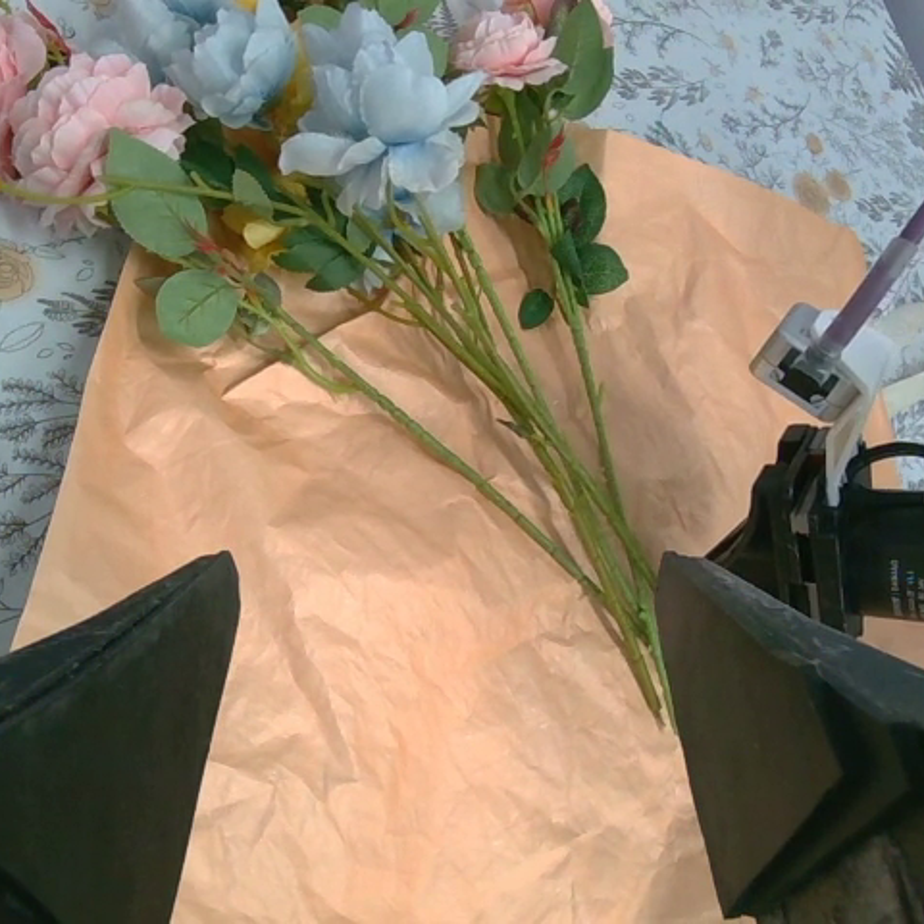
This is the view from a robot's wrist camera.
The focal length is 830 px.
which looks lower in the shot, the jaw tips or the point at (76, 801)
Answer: the point at (76, 801)
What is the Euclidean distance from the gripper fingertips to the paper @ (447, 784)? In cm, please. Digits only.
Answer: 25.5
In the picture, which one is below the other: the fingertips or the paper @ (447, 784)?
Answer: the paper @ (447, 784)
